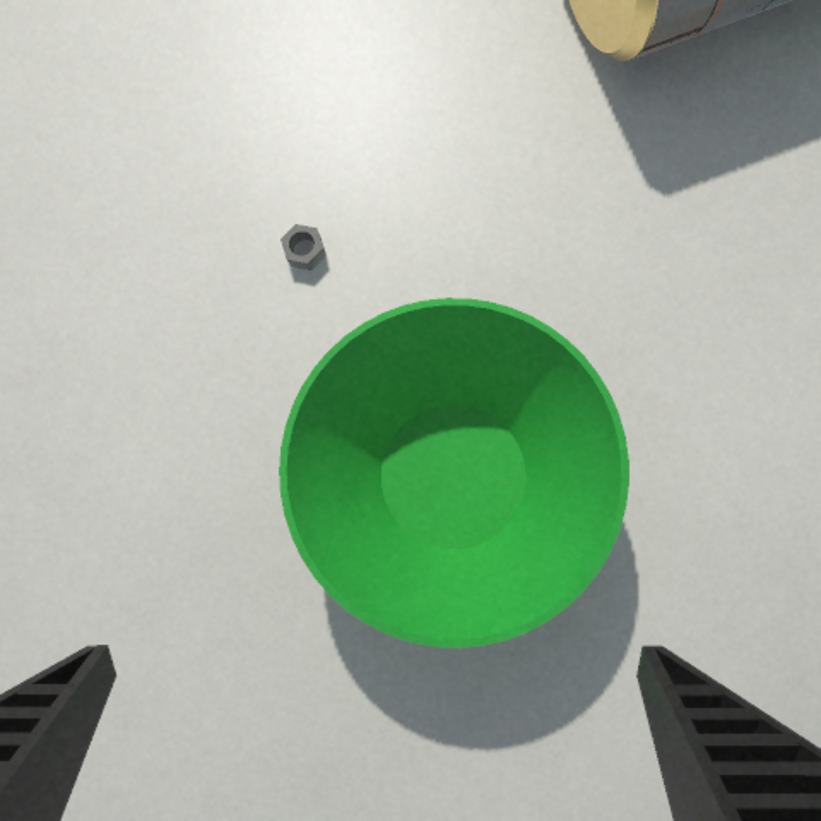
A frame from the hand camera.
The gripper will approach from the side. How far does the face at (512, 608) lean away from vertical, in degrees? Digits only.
30
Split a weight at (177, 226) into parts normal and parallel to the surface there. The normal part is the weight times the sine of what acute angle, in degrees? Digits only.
90
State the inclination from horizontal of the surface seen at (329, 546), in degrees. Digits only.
60
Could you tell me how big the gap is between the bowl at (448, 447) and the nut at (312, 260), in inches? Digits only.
1.8
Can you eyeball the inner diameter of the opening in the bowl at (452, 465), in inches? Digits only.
3.6
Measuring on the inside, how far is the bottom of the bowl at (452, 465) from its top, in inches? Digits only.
1.4
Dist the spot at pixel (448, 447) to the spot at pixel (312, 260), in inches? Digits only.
3.0
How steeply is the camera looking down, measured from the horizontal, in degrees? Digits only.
79
